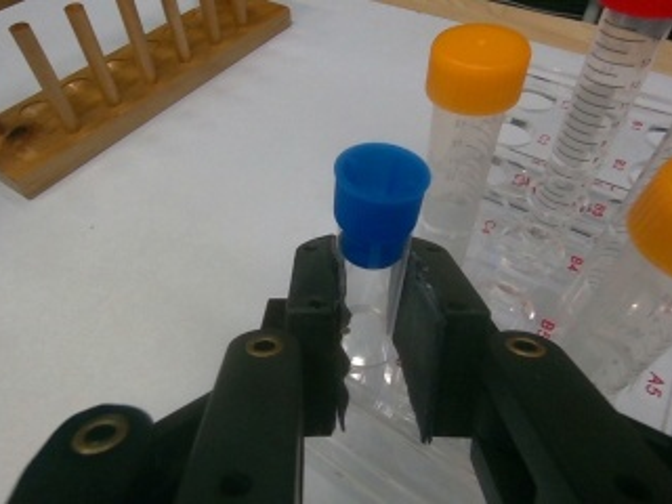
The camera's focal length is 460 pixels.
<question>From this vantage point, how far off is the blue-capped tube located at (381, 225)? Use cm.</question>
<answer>6.3 centimetres</answer>
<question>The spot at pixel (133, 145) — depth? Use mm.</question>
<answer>274 millimetres</answer>
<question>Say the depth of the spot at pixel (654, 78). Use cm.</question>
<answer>30.5 centimetres</answer>
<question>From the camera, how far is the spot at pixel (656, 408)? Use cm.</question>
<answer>16.8 centimetres</answer>
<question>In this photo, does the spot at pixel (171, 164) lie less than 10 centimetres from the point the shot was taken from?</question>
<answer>no</answer>
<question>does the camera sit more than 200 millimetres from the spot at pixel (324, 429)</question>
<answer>no</answer>
